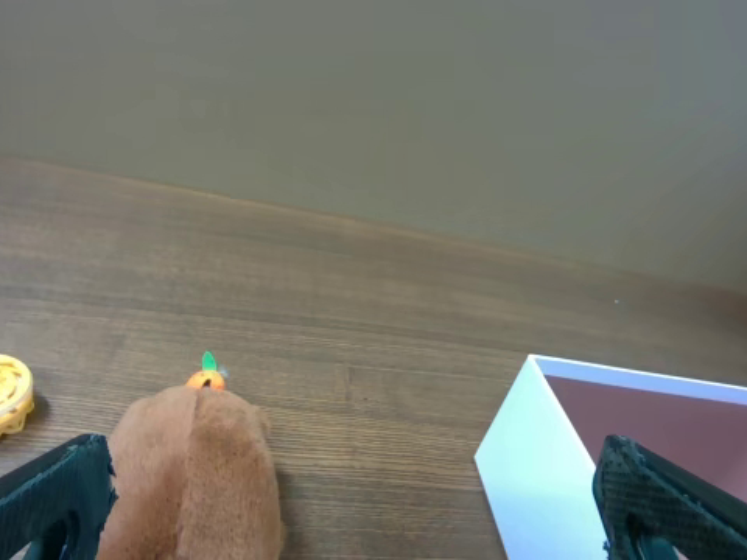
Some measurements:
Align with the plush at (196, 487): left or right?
Left.

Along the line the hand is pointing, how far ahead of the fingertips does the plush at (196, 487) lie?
About 6.3 cm.

